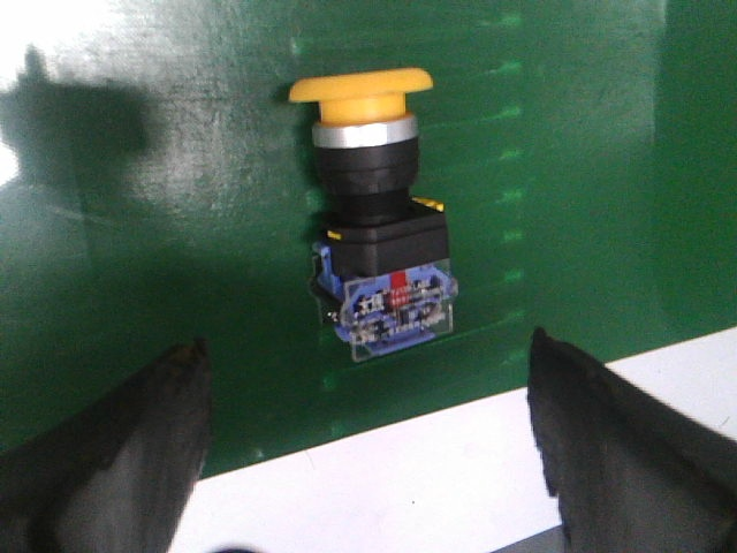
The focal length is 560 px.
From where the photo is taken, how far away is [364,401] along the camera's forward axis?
0.196 m

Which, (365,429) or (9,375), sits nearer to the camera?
(9,375)

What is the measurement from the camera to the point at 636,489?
0.078m

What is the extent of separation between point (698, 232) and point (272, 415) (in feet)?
0.593

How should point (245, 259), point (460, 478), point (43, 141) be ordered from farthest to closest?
point (460, 478) > point (245, 259) > point (43, 141)

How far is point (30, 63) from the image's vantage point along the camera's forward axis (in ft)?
0.467

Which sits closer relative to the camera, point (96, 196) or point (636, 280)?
point (96, 196)

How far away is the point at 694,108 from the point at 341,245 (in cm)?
15.0

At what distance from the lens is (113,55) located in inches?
5.85

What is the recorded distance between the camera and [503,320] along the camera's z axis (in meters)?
0.204

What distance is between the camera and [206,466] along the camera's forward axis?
0.595ft

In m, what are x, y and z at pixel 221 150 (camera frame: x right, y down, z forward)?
(-0.043, -0.029, 0.163)

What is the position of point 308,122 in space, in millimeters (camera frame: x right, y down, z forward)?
(-18, -38, 169)

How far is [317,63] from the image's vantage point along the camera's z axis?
163 mm

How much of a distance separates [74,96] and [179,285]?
5.8 centimetres

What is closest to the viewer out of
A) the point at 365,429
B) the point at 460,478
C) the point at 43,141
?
the point at 43,141

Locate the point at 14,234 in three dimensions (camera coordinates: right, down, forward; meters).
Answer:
(-0.092, -0.004, 0.148)

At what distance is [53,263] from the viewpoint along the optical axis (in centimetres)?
15.3

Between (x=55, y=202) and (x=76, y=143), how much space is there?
0.054ft

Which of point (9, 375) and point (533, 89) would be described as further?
point (533, 89)

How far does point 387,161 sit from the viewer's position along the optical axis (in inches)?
6.26

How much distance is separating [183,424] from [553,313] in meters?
0.151

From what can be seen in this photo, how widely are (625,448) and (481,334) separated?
121 millimetres
